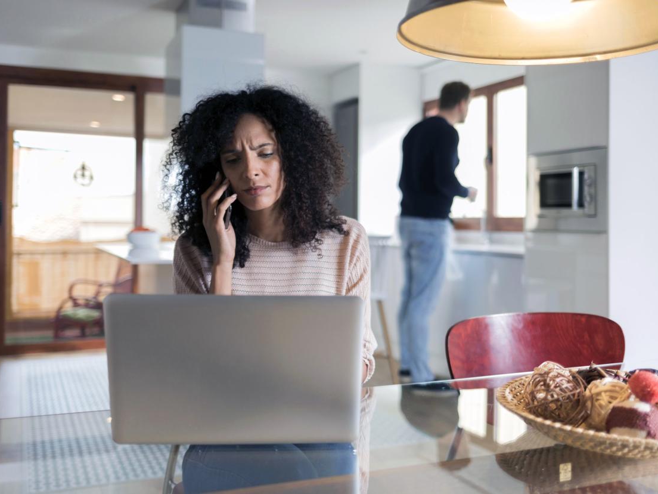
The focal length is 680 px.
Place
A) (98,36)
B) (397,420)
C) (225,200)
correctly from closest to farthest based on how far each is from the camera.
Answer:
1. (397,420)
2. (225,200)
3. (98,36)

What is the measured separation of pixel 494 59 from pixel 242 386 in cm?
68

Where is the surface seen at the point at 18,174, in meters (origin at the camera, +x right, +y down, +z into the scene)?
(-2.33, -0.55, 5.17)

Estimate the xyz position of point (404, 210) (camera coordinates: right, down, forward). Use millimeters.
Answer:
(424, -203, 3834)

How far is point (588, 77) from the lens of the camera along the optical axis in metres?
2.90

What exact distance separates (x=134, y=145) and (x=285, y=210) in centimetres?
404

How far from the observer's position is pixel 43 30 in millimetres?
4601

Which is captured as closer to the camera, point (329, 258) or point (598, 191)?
point (329, 258)

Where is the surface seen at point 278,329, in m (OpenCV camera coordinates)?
(-0.06, 0.10, 0.85)

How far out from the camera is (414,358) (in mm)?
3804

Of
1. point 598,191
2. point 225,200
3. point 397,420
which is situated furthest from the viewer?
point 598,191

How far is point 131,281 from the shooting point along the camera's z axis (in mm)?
5425

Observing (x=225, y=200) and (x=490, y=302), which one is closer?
(x=225, y=200)

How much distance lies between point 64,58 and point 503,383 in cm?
478

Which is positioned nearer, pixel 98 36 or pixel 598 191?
pixel 598 191

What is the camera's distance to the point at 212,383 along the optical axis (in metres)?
0.84

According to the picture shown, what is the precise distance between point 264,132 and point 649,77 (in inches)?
78.7

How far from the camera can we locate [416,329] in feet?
12.5

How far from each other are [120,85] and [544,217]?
3.60 metres

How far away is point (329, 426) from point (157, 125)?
4938mm

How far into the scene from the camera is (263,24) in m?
4.47

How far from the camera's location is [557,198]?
10.1 feet

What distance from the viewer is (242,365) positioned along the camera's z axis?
84 cm
